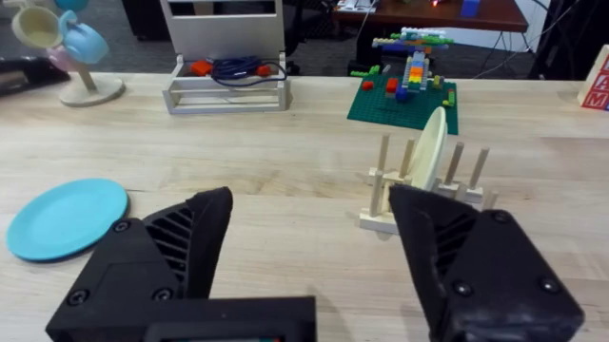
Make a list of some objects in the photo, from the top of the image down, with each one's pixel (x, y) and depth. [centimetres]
cream mug: [34, 26], 49.7 cm
white wooden crate: [201, 36], 56.6 cm
blue mug: [83, 43], 51.6 cm
colorful lego model: [421, 43], 57.1 cm
dark blue cable: [242, 66], 54.9 cm
colorful lego model: [449, 102], 55.4 cm
green lego baseplate: [372, 105], 55.4 cm
brown desk: [295, 177], 42.9 cm
blue plate: [68, 218], 37.7 cm

